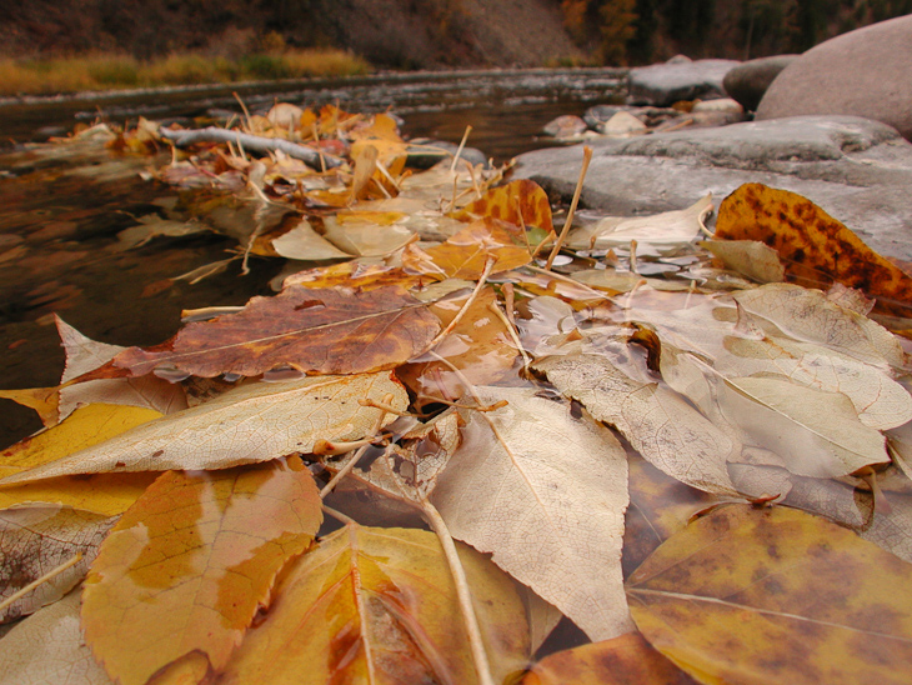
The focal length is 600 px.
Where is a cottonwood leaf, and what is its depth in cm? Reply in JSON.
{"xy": [296, 335], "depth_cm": 17.3}
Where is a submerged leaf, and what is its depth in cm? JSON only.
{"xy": [381, 616], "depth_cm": 12.1}
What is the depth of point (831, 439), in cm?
14.1
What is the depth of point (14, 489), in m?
0.138
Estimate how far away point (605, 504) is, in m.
0.134
